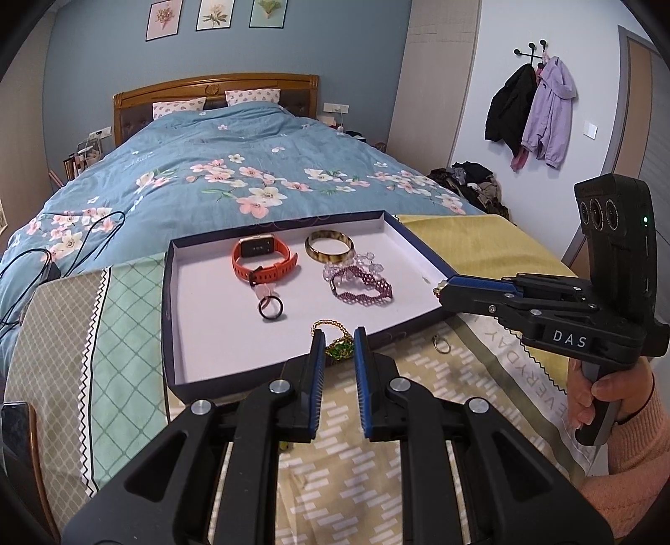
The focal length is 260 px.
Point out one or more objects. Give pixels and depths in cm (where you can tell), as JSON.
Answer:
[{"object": "silver ring", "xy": [441, 345]}, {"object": "green-beaded gold chain", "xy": [338, 346]}, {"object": "tray", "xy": [169, 319], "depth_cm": 18.2}]

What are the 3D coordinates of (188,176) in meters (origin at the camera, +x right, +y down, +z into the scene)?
(-0.395, -0.248, 0.566)

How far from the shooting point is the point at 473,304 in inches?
5.95

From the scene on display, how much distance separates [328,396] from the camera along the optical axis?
18.0cm

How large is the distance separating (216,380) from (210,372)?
0.04 metres

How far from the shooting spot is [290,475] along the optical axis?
5.00 inches

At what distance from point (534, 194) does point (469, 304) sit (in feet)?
5.50

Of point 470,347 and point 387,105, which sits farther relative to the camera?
point 387,105

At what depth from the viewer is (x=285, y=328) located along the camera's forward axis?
224 mm

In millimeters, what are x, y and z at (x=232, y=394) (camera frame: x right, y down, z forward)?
(-79, 92, 165)

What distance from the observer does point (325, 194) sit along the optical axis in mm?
654

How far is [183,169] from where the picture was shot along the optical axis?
60.8 cm

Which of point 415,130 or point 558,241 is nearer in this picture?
point 558,241

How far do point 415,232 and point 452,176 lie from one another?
4.832ft

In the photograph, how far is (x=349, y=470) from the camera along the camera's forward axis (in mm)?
135

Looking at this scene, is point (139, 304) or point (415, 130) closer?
point (139, 304)

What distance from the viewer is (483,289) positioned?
15.0 centimetres

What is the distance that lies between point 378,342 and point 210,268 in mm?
199
